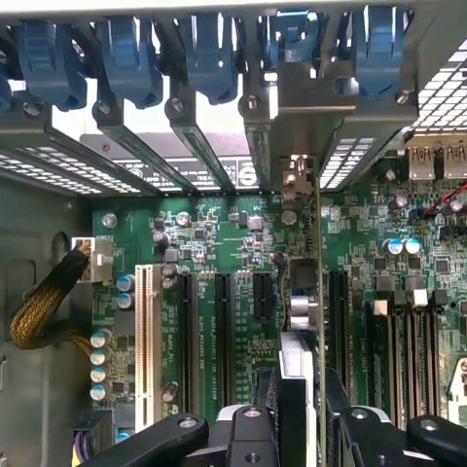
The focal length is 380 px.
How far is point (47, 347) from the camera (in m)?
0.18
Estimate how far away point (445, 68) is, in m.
0.12
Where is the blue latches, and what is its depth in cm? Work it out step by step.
Location: (209, 57)
Edges: (187, 61), (233, 56)
Apparent size = √((233 − 187)² + (61 − 56)²) = 46 px
Actual size ≈ 1.1 cm
Distance = focal length × actual size ÷ apparent size = 380 × 1.1 ÷ 46 = 9.1 cm
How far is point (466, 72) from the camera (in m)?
0.12
